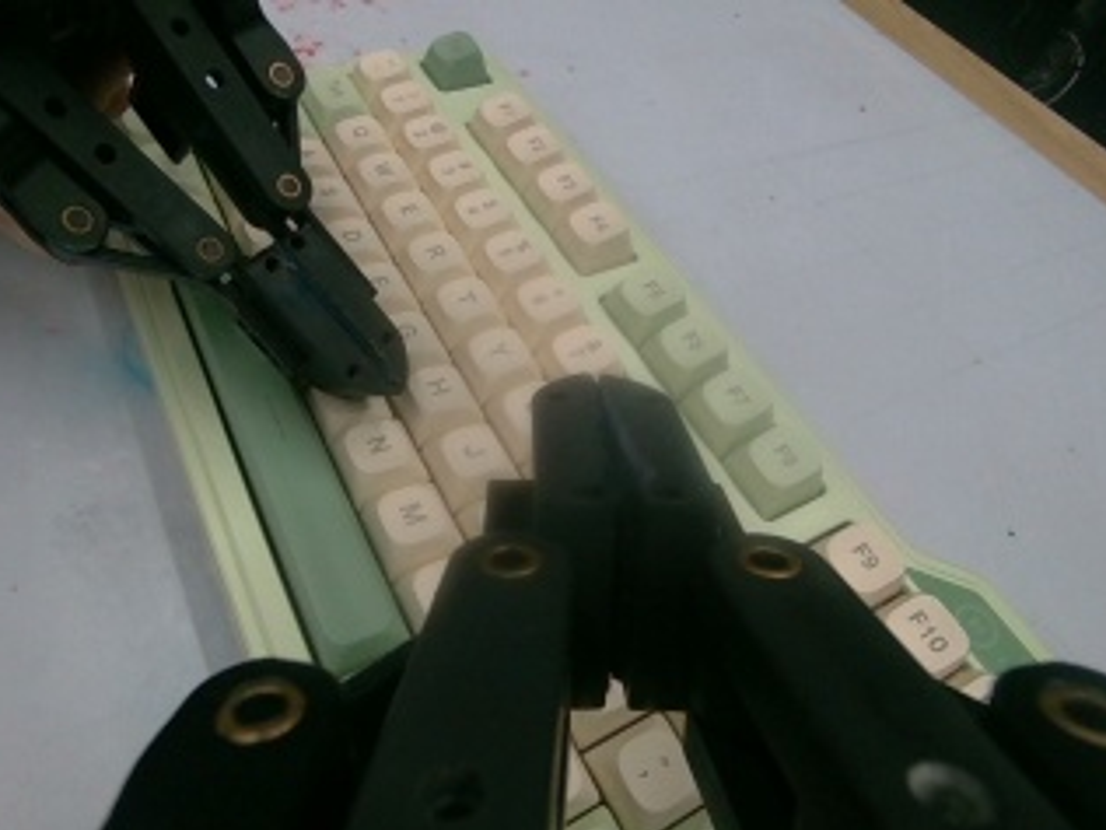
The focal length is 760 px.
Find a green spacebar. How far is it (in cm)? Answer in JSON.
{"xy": [348, 611], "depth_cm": 14.8}
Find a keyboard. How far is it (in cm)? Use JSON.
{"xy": [533, 292], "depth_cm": 20.1}
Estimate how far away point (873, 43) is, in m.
0.413
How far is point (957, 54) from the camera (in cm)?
45.8
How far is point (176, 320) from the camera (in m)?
0.190
